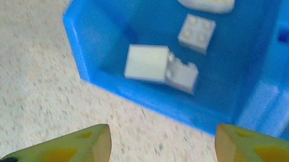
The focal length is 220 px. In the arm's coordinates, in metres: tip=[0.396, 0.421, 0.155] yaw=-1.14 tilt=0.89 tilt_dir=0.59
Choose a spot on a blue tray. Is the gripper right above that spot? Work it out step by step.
Blue tray: at (148, 94)
Going straight down, the gripper lands at: (189, 143)
Error right in the image ≈ -0.029 m
Error up in the image ≈ 0.038 m
Image right, in the arm's axes = (cos(yaw), sin(yaw)) = (cos(-1.14), sin(-1.14)) = (0.418, -0.909)
Image up, in the arm's axes = (-sin(yaw), cos(yaw)) = (0.909, 0.418)
Move = error right × image right + error up × image up = -0.029 × (0.418, -0.909) + 0.038 × (0.909, 0.418) = (0.022, 0.042) m
New position = tip + move = (0.396, 0.421) + (0.022, 0.042) = (0.418, 0.463) m
Distance to move = √(0.022² + 0.042²) = 0.047 m
Lined up (within 0.02 m)? 0.047 ≥ 0.02, so no
